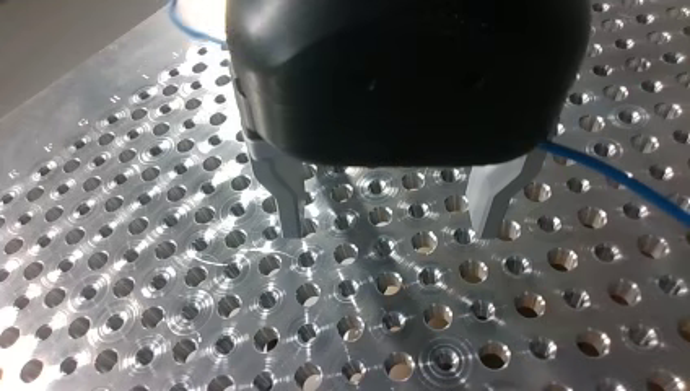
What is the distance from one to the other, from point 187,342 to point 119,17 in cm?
23.6

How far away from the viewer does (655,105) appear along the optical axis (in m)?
0.19

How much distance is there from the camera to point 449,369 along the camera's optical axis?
149 mm

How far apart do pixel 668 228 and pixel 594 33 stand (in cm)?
10.4

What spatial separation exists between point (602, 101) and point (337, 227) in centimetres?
11.7

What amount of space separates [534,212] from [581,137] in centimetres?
4.0

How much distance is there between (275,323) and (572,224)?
106 mm

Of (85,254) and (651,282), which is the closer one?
(651,282)

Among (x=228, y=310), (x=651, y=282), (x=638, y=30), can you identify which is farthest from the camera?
(x=638, y=30)

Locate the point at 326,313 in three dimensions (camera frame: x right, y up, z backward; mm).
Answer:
(-8, -35, -167)

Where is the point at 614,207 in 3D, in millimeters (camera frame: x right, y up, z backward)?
(90, 1, -170)

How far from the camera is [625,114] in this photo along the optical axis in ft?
0.63

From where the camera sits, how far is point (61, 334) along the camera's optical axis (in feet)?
0.60

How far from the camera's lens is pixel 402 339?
0.16 m

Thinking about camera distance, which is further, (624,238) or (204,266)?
(204,266)

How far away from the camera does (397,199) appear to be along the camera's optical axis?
0.19 meters

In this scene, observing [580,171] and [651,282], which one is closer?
[651,282]

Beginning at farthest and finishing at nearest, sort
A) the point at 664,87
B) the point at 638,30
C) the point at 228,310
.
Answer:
the point at 638,30, the point at 664,87, the point at 228,310

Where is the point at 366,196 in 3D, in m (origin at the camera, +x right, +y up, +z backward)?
(0.006, 0.006, -0.192)

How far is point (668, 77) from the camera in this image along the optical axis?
0.654 ft

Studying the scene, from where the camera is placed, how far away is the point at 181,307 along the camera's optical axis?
0.18 meters

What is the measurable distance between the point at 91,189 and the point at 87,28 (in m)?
0.14

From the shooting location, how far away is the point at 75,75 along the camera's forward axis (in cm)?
28.0
